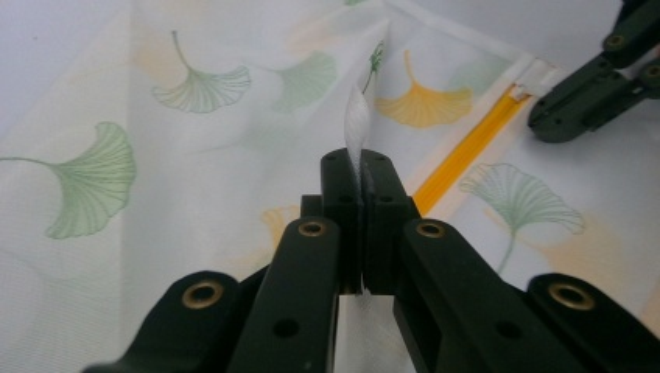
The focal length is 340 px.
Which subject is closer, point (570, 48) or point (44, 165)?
point (44, 165)

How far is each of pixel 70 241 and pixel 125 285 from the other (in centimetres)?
3.7

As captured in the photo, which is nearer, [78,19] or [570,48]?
[570,48]

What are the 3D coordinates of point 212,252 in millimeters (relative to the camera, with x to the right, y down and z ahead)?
(-51, 29, 148)

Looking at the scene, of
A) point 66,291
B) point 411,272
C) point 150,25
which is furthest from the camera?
point 150,25

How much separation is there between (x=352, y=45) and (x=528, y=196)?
0.448 ft

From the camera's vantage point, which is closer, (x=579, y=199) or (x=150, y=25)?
(x=579, y=199)

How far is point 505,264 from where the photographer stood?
0.142 metres

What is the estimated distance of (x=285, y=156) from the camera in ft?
0.568

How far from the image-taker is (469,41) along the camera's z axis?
21.7cm

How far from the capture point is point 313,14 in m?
0.233

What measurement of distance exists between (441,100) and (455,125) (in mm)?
19

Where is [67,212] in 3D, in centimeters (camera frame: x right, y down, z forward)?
(-12.6, 1.3, 16.2)

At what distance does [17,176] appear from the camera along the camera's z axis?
17.5cm

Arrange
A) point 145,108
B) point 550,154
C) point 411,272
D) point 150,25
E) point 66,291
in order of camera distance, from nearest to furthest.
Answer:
1. point 411,272
2. point 66,291
3. point 550,154
4. point 145,108
5. point 150,25

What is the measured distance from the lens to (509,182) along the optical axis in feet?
0.533

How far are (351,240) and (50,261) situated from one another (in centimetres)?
14.5

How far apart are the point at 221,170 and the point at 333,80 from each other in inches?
3.35

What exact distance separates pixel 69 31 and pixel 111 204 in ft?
0.526

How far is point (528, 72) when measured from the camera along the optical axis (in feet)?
0.658

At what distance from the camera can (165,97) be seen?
0.652 feet

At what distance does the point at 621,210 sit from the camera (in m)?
0.154

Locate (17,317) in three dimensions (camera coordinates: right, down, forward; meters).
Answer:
(-0.128, 0.055, 0.139)
